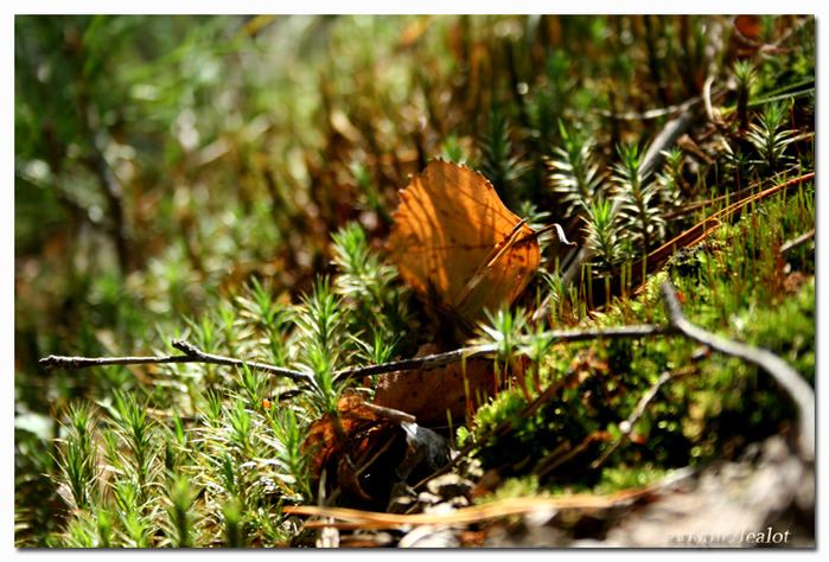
> The orange dried leaf fragment at pixel column 461, row 242 — how wide is it in reality?
3.5 cm
